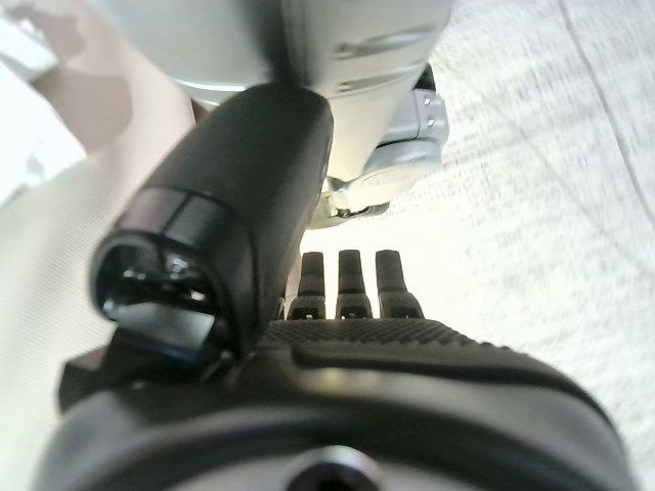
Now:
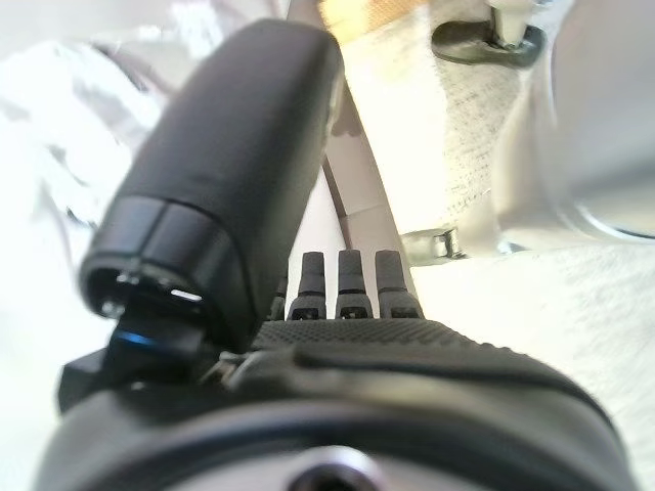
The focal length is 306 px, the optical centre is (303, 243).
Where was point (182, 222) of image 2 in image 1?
moved
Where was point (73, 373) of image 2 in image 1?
on the gripper
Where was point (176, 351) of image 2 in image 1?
on the gripper
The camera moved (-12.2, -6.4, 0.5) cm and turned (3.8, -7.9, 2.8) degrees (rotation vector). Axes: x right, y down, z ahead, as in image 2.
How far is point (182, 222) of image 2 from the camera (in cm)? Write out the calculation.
Same point in image 1: it moved, so can't triangulate
Estimated depth ≈ 4.8 cm
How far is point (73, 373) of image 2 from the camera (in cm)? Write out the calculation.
Same point in image 1: it moves with the camera, so can't triangulate
Estimated depth ≈ 5.1 cm
